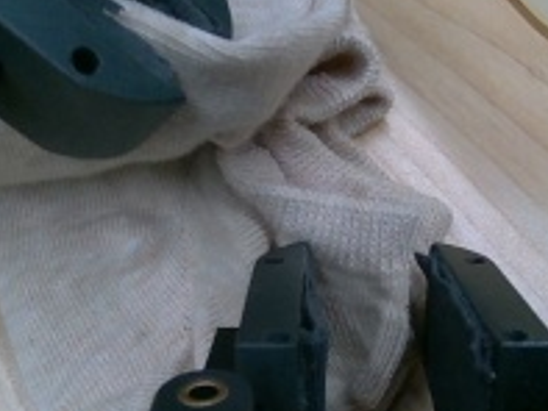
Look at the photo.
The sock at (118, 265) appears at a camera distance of 0.10 m.
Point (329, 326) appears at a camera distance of 0.09 m.
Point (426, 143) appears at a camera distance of 0.13 m.
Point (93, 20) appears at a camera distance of 0.08 m.
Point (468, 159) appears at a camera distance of 0.13 m.
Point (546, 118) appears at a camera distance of 0.13 m.
